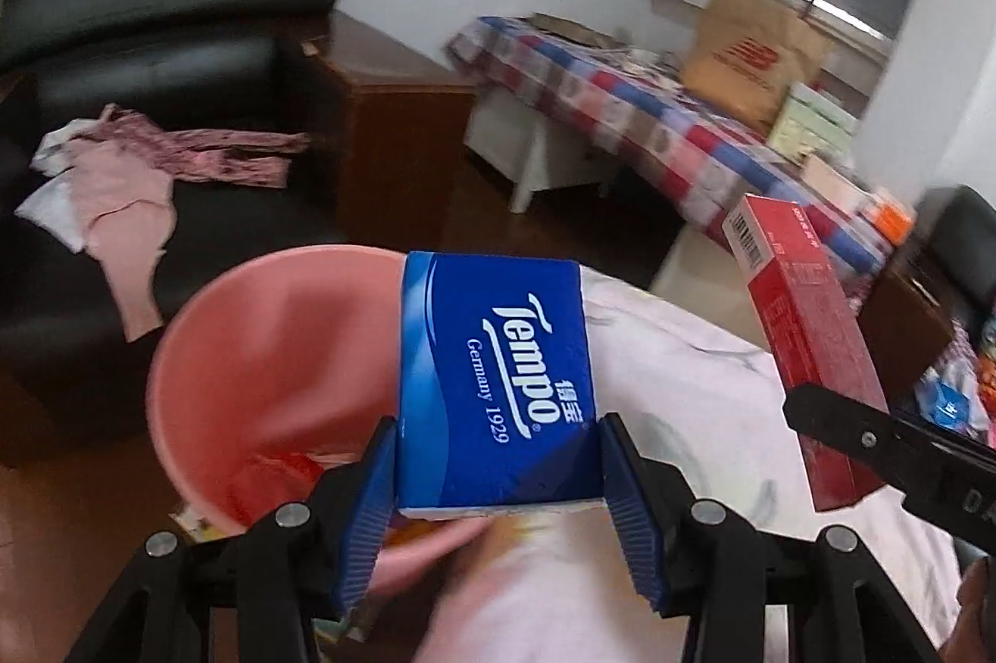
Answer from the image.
Question: Measure the width of the blue Tempo tissue pack from the image. In m, please. Leave out the unit.
Answer: 0.050

Question: Please tell me the depth of the blue Tempo tissue pack as seen from the camera. In m, please. Leave out the unit.
Answer: 0.116

Question: camera to the pink bin distance pls
In m, please. Leave out the unit.
Answer: 0.321

Question: Find the distance between the pink bin located at (263, 370) and the blue Tempo tissue pack located at (495, 393). In m, please. Leave out the unit.
Answer: 0.274

